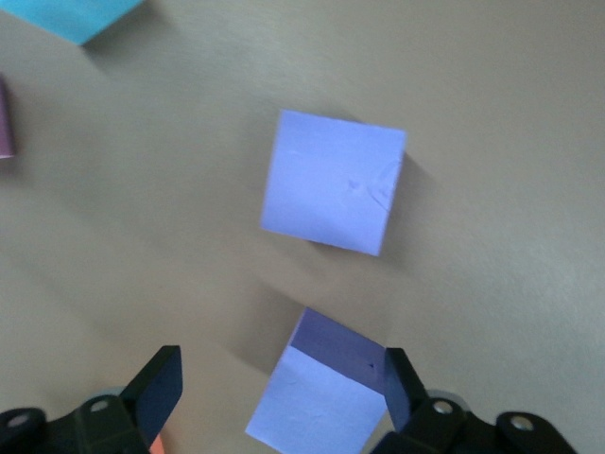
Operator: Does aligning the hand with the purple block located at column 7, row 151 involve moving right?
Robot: No.
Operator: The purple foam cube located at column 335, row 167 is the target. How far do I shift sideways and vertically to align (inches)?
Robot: 1.0 inches to the right / 3.6 inches up.
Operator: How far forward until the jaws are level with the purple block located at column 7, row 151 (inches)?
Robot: 4.5 inches.
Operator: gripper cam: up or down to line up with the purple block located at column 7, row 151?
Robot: Up.
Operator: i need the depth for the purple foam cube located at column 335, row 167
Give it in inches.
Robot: 6.9 inches.
